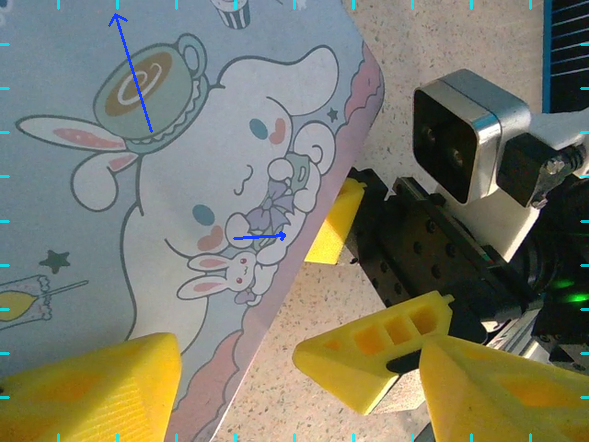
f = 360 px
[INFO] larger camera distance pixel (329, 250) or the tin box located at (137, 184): Pixel (329, 250)
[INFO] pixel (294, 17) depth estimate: 0.12 m
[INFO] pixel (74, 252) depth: 0.09 m
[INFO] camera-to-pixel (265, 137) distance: 0.12 m
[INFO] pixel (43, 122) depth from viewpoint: 0.08 m
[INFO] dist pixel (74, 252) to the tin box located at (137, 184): 0.02 m
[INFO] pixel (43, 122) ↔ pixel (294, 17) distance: 0.09 m
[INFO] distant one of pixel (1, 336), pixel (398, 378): Pixel (398, 378)
